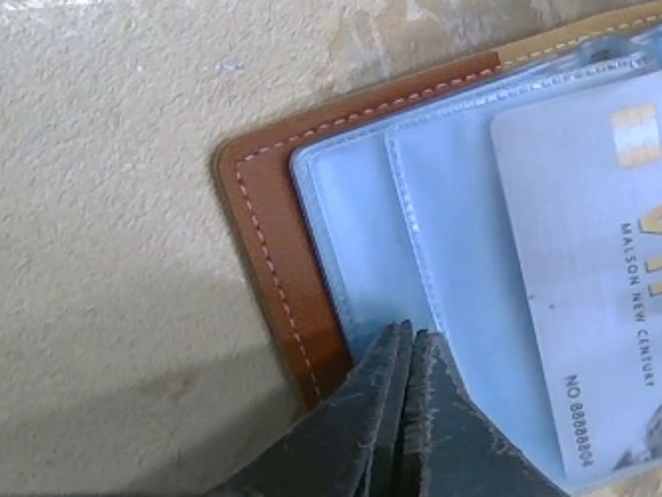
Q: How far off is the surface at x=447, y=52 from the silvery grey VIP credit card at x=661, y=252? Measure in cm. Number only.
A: 5.9
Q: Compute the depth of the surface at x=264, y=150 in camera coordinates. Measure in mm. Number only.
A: 135
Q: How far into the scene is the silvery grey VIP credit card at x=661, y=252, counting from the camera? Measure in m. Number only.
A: 0.142
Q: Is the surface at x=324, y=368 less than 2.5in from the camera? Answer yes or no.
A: no
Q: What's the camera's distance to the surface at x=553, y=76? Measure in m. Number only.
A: 0.142
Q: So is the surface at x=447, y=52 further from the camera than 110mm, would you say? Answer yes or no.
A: yes
